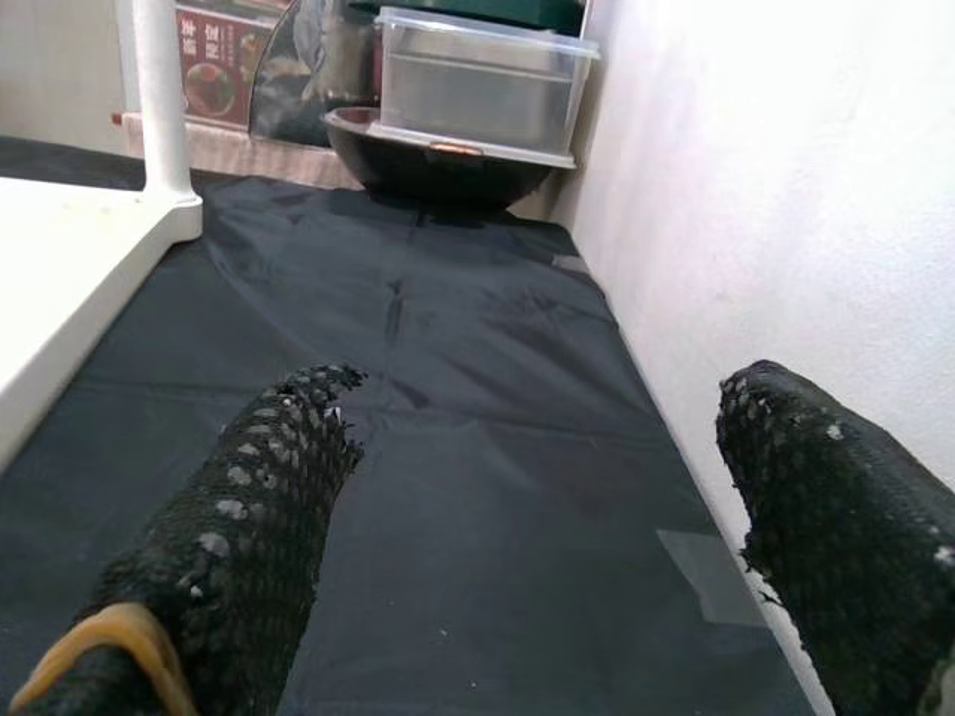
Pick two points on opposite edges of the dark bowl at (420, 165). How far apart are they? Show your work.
Real span ≈ 29.2 cm
Opposite edges: (328, 135), (519, 199)
Apparent span = √((519 - 328)² + (199 - 135)²) = 201 px
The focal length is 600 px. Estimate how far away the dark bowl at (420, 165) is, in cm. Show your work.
Distance from the camera = focal length · real span / apparent span = 600 · 29.2 / 201 = 87.2 cm
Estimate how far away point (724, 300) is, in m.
0.374
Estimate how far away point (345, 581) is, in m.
0.249
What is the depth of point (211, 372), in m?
0.375
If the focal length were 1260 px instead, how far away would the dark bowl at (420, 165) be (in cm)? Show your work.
Distance from the camera = focal length · real span / apparent span = 1260 · 29.2 / 201 = 183.0 cm
